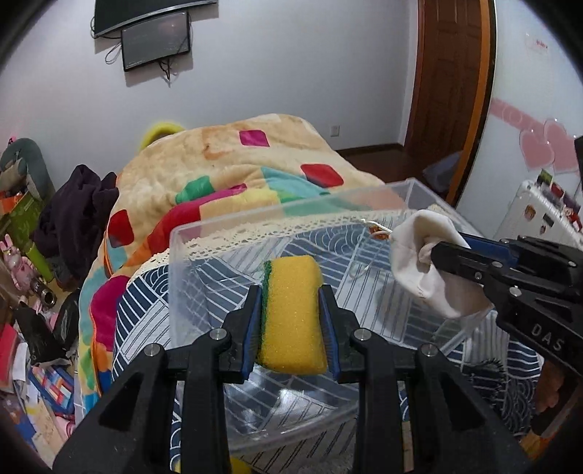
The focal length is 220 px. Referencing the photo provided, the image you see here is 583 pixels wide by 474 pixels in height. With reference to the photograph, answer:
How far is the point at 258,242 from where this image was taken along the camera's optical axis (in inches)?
9.80

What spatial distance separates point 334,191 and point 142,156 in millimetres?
591

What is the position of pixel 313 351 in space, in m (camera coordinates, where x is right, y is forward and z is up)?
(0.009, 0.088, -0.050)

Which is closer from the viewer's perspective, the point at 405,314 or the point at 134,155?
the point at 405,314

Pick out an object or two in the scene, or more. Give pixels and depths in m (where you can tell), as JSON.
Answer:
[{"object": "clear plastic bin", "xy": [255, 215]}, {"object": "yellow sponge", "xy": [293, 317], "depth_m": 0.097}]

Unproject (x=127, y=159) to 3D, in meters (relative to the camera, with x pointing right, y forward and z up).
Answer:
(-1.039, 1.076, 0.485)

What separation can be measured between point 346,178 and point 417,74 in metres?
1.93

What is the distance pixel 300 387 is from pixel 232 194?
27.8 centimetres

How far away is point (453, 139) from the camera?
1.42 m

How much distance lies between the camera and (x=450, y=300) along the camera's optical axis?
0.12 meters

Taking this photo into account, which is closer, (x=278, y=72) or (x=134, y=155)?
(x=134, y=155)

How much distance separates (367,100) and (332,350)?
2.04 m

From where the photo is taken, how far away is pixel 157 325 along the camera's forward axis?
0.17 metres

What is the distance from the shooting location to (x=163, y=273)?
21.8cm

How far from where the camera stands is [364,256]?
23.8 centimetres

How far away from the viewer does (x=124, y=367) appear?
5.30 inches

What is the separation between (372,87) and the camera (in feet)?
4.96

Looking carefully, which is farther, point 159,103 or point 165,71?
point 159,103
